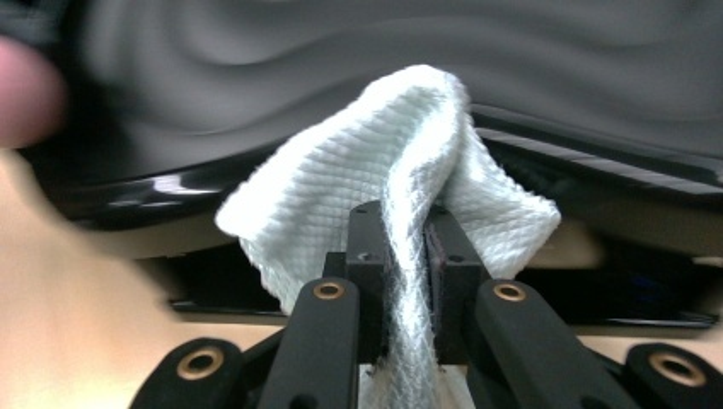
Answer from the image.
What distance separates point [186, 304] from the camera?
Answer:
Depth: 19.7 centimeters.
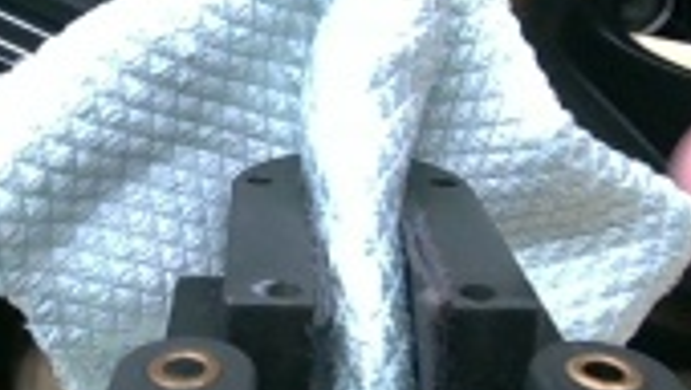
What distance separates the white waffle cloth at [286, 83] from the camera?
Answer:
Depth: 10.2 centimeters.
